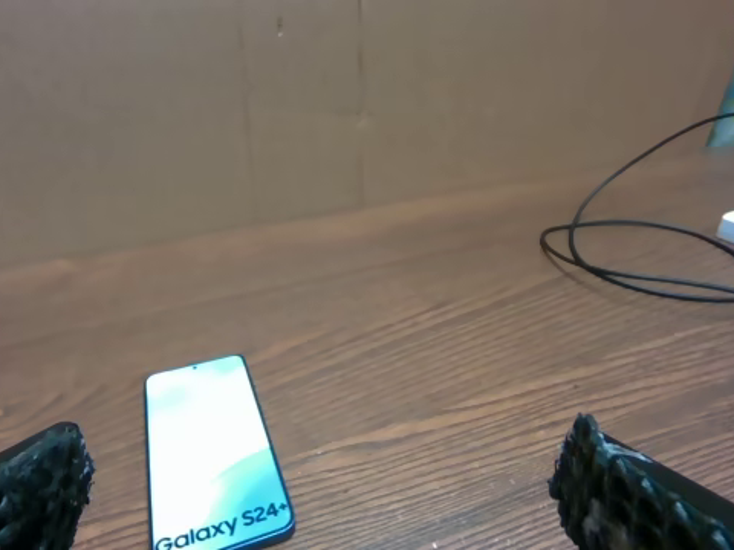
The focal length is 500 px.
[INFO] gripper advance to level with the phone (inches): 5
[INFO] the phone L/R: left
